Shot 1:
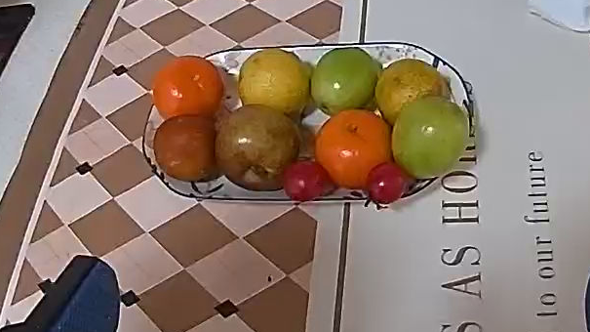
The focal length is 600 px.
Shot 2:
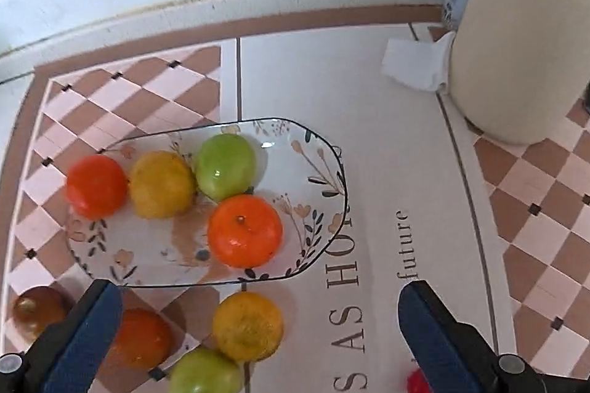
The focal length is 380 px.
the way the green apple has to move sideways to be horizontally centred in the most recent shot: right.
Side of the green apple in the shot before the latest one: right.
